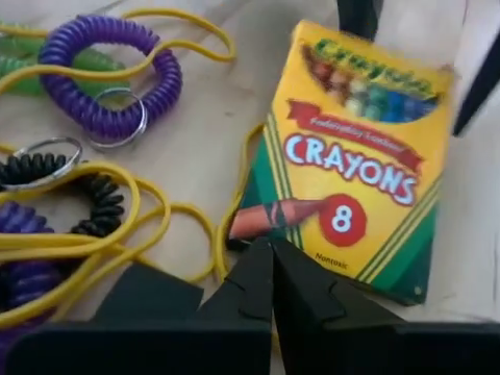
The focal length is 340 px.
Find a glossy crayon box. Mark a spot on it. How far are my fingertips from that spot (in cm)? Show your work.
Where the fingertips would meet: pixel (271, 250), depth ~ 11.0 cm
Glossy crayon box: pixel (340, 196), depth ~ 11.2 cm
Ahead = object depth - fingertip depth = 11.2 - 11.0 = 0.2 cm
Right of the fingertips ~ 2.3 cm
Down from the fingertips ~ -1.7 cm
Distance = sqrt(ahead**2 + right**2 + down**2) = sqrt(0.2**2 + 2.3**2 + (-1.7)**2) = 2.9 cm
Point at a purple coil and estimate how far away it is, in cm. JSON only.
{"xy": [110, 125], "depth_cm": 11.3}
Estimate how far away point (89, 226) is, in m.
0.10
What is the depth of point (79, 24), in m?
0.12
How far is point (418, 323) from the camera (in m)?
0.04
